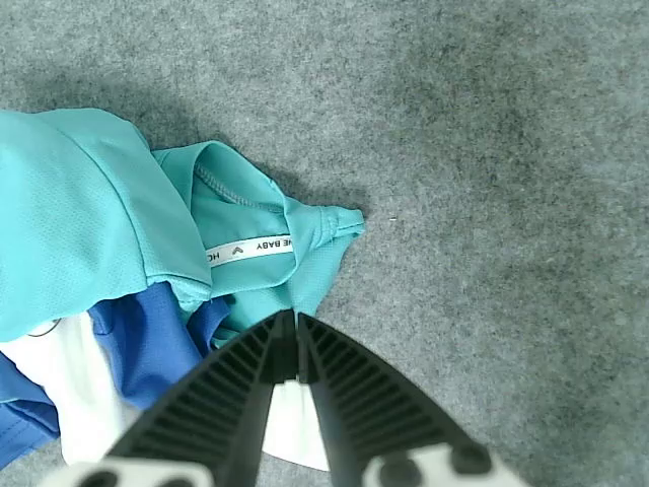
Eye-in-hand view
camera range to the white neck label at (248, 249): 237 millimetres
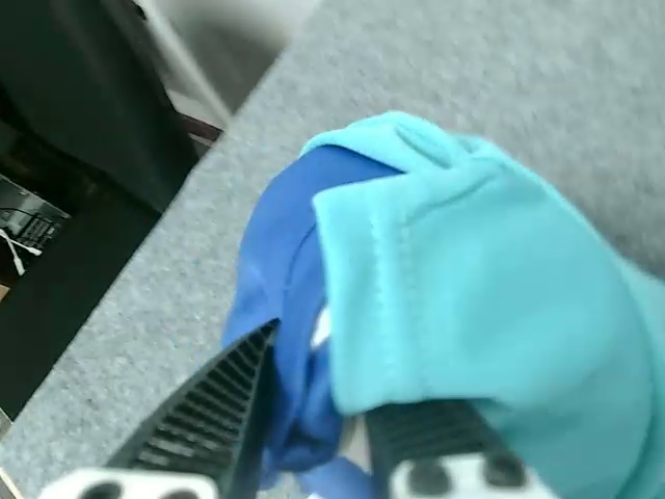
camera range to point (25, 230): 1388 millimetres
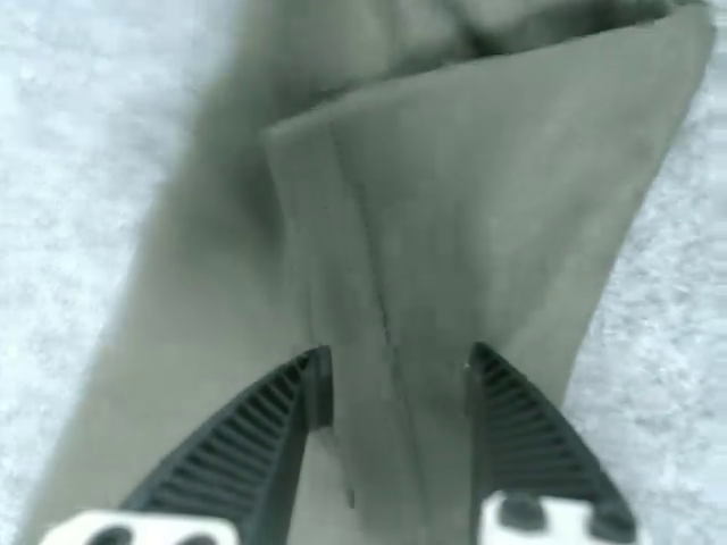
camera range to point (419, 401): 138 millimetres
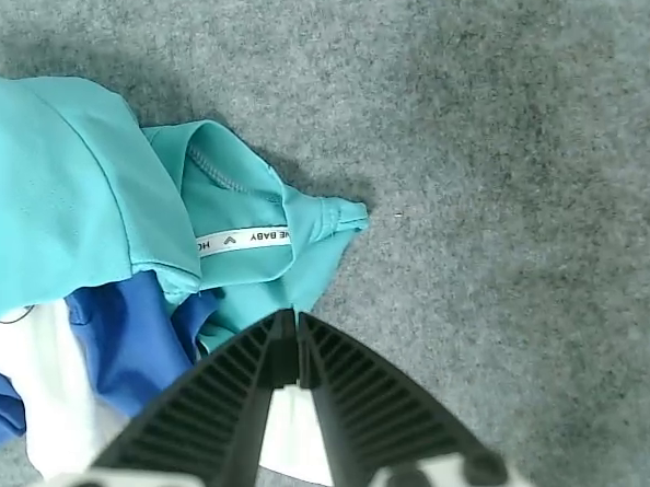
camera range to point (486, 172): 250 millimetres
